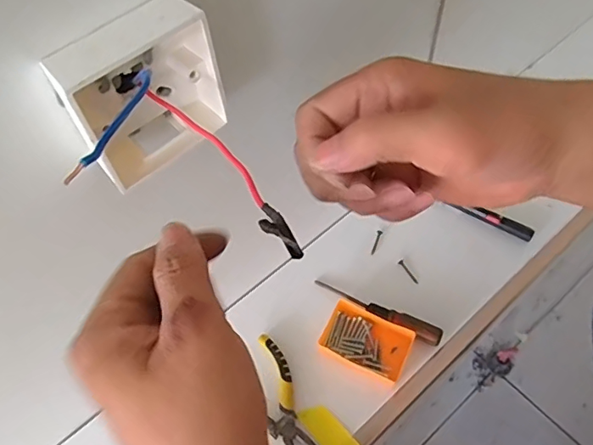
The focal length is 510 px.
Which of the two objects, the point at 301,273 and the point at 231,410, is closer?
the point at 231,410

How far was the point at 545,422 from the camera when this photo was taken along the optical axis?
715 mm

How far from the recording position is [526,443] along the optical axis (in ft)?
2.315

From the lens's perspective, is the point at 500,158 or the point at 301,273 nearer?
the point at 500,158

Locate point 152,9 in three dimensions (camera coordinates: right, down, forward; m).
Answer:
(-0.078, -0.115, 0.275)

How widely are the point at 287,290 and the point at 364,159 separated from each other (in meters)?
0.419

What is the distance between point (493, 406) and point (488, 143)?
24.43 inches

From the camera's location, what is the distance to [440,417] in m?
0.729

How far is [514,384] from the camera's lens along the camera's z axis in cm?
74.2

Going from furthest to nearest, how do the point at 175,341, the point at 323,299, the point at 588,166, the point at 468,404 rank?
the point at 468,404 > the point at 323,299 > the point at 588,166 > the point at 175,341

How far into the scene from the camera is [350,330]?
23.28 inches

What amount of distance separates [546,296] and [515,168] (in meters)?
0.642

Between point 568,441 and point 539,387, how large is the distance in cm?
7.2

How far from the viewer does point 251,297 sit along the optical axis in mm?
617

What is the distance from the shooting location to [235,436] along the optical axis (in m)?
0.198

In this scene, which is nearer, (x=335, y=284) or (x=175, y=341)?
(x=175, y=341)

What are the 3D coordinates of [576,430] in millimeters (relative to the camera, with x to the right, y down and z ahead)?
(374, 278, 705)

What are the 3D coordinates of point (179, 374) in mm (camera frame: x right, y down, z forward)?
(-45, 58, 195)

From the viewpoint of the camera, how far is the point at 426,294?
0.627 meters

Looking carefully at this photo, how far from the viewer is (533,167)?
0.242 m

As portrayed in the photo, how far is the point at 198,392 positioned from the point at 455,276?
0.490m

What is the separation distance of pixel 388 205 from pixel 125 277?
0.136 metres

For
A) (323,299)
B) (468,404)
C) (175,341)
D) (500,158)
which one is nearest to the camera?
(175,341)
